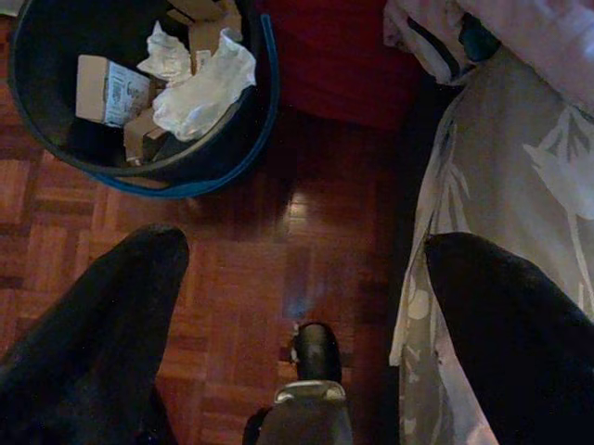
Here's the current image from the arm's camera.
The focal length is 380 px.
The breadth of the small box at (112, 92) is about 10.8 centimetres.
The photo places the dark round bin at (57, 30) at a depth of 47.3 centimetres.
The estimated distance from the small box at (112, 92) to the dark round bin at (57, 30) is 9.1 centimetres.
